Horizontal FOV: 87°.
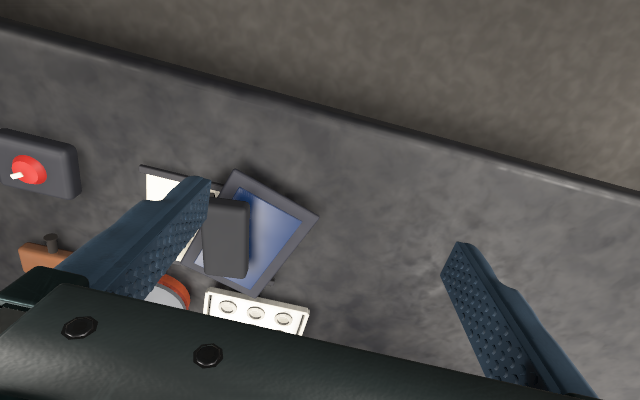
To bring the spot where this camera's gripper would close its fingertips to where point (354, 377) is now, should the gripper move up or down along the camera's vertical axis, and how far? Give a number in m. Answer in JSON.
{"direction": "down", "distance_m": 0.017}

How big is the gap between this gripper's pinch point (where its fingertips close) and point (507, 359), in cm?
8.0

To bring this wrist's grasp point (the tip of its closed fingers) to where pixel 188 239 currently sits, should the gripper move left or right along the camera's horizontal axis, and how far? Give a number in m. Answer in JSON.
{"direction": "left", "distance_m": 0.057}

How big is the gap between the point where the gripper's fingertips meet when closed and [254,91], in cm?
36.0

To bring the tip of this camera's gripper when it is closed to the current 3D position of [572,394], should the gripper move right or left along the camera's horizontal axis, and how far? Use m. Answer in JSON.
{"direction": "right", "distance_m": 0.057}

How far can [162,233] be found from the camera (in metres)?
0.104

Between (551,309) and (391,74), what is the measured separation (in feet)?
2.779

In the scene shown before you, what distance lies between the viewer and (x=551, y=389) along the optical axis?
0.085 metres

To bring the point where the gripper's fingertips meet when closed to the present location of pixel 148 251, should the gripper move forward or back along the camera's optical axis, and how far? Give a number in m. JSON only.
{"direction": "back", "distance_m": 0.055}

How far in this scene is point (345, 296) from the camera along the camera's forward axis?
0.634 metres

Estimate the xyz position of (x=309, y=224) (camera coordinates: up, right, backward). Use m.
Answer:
(-0.038, -0.016, -0.529)

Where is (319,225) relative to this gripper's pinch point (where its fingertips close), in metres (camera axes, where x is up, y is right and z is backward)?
(-0.029, -0.006, -0.402)

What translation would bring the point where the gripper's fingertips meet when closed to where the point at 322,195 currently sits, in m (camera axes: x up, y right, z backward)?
(0.020, -0.001, -0.373)

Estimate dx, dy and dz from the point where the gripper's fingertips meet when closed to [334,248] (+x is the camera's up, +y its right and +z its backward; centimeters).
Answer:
(-7.0, 2.0, -42.5)

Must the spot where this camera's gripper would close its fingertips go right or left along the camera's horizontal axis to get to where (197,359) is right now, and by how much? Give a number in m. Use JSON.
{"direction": "left", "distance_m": 0.024}

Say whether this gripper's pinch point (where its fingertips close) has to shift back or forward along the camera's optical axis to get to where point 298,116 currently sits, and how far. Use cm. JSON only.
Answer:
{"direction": "forward", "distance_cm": 31.1}

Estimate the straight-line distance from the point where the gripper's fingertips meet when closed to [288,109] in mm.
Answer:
340

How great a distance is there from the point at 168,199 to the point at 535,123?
140.5cm

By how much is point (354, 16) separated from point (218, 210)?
878mm

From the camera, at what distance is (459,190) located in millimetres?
509
